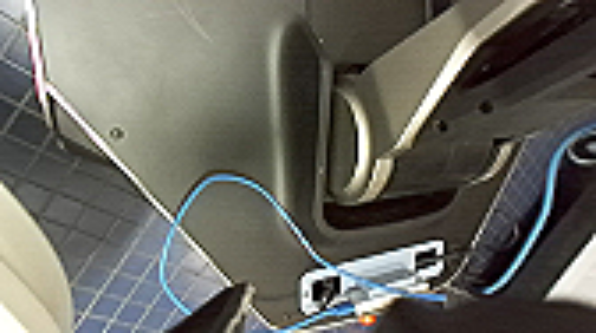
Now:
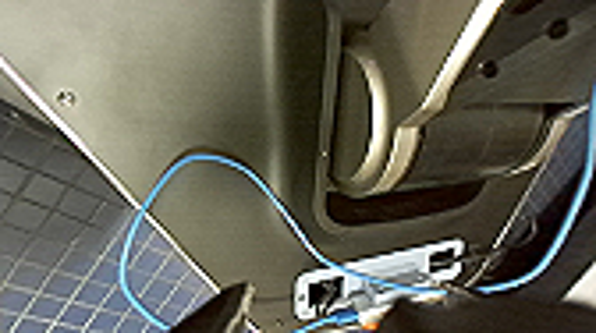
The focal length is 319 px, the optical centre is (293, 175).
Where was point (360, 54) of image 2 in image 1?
[348, 94]
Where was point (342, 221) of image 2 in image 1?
[337, 226]
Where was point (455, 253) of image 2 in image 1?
[437, 252]
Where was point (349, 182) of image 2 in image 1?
[342, 193]
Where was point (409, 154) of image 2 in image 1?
[388, 170]
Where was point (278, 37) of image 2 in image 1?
[281, 79]
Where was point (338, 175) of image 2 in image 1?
[333, 187]
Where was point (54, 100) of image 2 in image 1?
[108, 135]
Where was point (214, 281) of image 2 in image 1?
[231, 280]
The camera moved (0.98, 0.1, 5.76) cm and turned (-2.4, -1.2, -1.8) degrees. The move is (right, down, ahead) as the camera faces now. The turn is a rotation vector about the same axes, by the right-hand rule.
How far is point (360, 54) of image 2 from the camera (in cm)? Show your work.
Match in image 1: (348, 94)
Lens distortion: small
Without the rotation = (348, 94) rotated by (2.4, 1.2, 1.8) degrees = (358, 81)
Shift in y = 81 - 54 = 27 px
Pixels from centre = 81 - 175 = -94 px
Depth = (focal length · move down - pixels from centre · move ahead) / shift = (319 · 0.1 - (-94) · 5.76) / 27 = (31.9 - (-541.44)) / 27 = 573.34 / 27 = 21.2 cm
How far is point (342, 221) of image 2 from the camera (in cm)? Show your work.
Match in image 1: (337, 226)
Lens distortion: small
Without the rotation = (337, 226) rotated by (2.4, 1.2, 1.8) degrees = (342, 214)
Shift in y = 214 - 221 = -7 px, too small to triangulate
Depth by eye ≈ 29.5 cm
